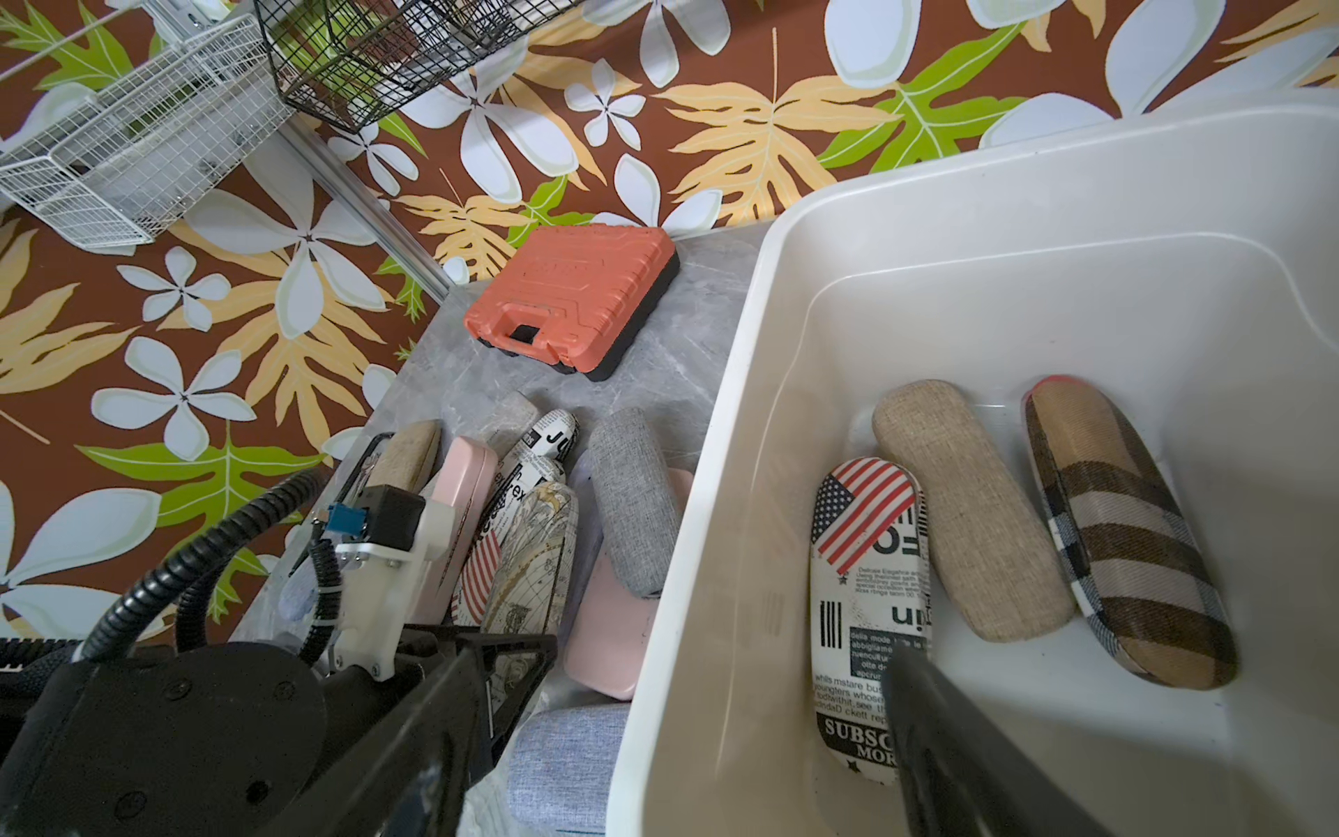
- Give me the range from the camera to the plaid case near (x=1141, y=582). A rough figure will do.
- 0.21 m.
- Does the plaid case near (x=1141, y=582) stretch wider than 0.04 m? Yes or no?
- Yes.
